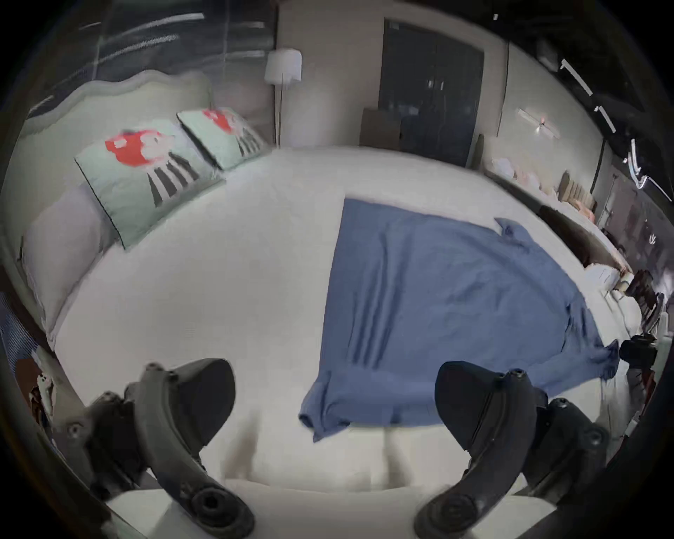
Compare the depth of point (244, 300) and point (243, 176); which is closer to the camera?
point (244, 300)
So is point (169, 302) further from the camera than 8.9 centimetres, would you say?
yep
In terms of depth, which comes first from the camera: point (418, 104) or point (284, 269)?
point (284, 269)
How much distance separates the camera from point (322, 261) (centimetres)?
29.9
Point (394, 257) — depth (centimetres)?
31.5
